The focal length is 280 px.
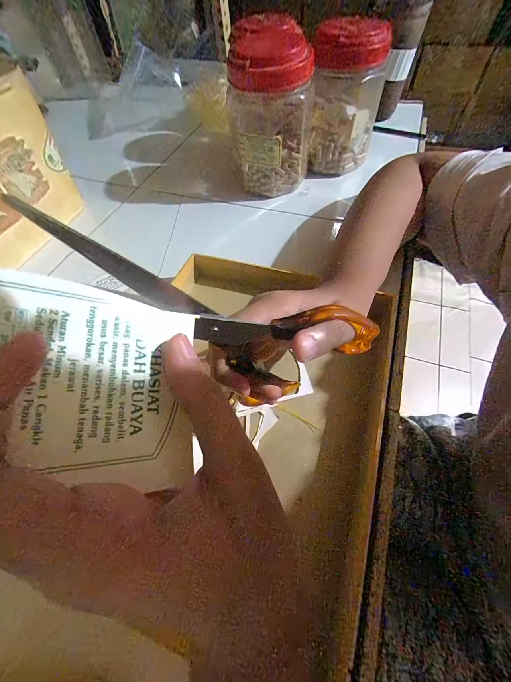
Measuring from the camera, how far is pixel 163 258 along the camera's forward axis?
0.48 meters

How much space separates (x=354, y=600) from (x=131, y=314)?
0.738 ft

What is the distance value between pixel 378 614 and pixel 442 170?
0.45 m

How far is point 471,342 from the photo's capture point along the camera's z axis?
105.7 cm

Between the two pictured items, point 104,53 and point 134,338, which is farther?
point 104,53

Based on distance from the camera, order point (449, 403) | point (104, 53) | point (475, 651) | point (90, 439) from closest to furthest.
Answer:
point (90, 439) < point (475, 651) < point (104, 53) < point (449, 403)

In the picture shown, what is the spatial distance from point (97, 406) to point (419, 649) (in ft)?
1.27

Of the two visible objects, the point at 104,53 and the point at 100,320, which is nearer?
the point at 100,320

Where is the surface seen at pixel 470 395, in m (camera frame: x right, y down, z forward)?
(0.784, 0.196, 1.025)

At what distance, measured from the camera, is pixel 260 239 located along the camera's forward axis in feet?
1.42

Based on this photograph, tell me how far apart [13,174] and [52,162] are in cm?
5.3

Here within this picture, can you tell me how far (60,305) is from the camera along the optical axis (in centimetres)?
9.1

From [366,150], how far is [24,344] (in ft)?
1.58

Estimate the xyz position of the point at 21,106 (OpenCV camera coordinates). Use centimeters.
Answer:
(-25.2, -25.3, 30.4)

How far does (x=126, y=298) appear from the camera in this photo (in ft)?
0.34

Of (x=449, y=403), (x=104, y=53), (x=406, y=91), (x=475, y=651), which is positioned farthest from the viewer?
(x=449, y=403)

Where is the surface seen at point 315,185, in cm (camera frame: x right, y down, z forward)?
(8.8, -22.7, 41.1)

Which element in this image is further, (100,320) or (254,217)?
(254,217)

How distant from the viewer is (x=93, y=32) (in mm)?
634

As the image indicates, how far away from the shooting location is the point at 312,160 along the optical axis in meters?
0.42

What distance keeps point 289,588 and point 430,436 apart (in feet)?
0.98

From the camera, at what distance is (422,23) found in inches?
15.66

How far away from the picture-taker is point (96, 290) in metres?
0.10
